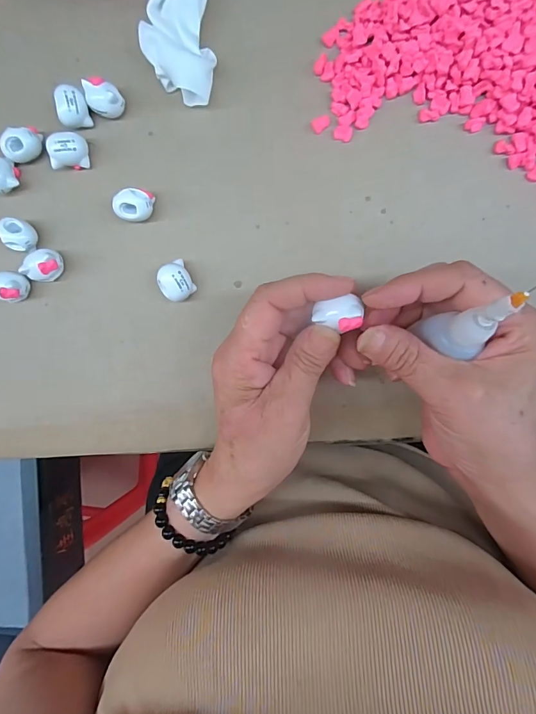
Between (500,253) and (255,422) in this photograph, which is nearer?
(255,422)

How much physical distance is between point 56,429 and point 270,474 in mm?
175

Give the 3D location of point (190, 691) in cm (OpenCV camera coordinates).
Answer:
(-3.6, 15.2, 18.7)

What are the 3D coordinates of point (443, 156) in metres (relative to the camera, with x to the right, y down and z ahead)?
(0.112, -0.130, 0.253)

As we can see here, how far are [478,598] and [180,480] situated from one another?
172 millimetres

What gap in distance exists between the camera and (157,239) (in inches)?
10.58

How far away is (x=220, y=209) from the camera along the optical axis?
26.8cm

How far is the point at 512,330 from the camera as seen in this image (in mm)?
184

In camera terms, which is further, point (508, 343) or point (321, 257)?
point (321, 257)

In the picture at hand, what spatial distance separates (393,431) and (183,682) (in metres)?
0.186

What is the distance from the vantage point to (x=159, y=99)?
0.260m

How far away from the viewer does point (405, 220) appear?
0.258 meters

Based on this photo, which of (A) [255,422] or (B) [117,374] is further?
(B) [117,374]

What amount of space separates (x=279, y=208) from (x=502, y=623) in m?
0.263

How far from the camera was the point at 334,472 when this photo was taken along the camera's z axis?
321mm

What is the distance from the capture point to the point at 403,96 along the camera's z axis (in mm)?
249

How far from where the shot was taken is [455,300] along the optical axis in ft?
0.614

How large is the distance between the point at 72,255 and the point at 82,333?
5.7 centimetres

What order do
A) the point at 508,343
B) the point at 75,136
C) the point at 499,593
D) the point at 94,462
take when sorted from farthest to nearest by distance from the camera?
the point at 94,462, the point at 75,136, the point at 499,593, the point at 508,343

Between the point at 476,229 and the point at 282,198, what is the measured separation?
127 millimetres

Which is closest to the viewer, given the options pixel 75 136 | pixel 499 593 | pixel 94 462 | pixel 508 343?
pixel 508 343

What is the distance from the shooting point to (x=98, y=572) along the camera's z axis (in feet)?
0.902

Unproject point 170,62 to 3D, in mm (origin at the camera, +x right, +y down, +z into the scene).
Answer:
(-63, -190, 240)
